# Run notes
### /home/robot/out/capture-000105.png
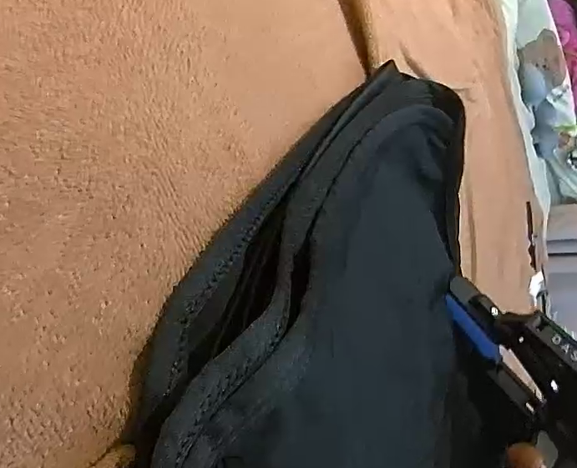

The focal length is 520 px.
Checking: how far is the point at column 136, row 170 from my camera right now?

123 mm

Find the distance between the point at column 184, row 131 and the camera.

142 mm

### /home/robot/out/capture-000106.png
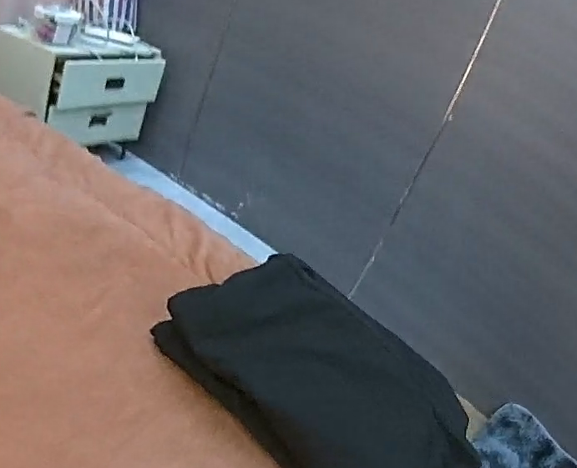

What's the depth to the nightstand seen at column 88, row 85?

1318 mm

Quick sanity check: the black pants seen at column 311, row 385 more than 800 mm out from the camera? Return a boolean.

false

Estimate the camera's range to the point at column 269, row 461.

390 mm

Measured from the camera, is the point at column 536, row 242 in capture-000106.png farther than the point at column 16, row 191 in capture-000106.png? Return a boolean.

true

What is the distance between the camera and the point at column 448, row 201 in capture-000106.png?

1214 mm

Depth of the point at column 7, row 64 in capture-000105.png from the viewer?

96 mm

